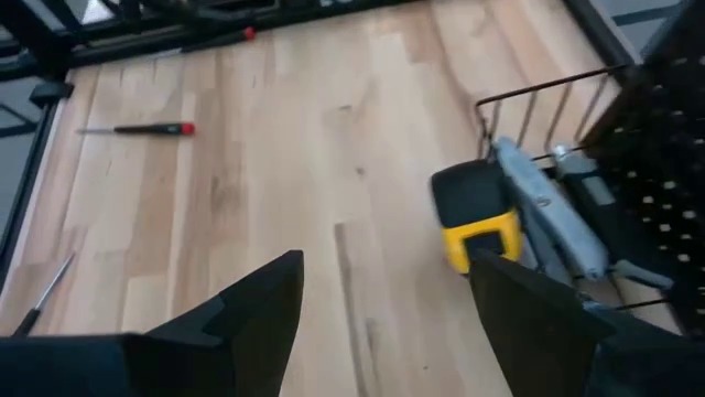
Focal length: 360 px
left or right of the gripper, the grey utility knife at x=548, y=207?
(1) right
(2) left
1
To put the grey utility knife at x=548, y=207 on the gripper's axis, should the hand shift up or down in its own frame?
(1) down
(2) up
1
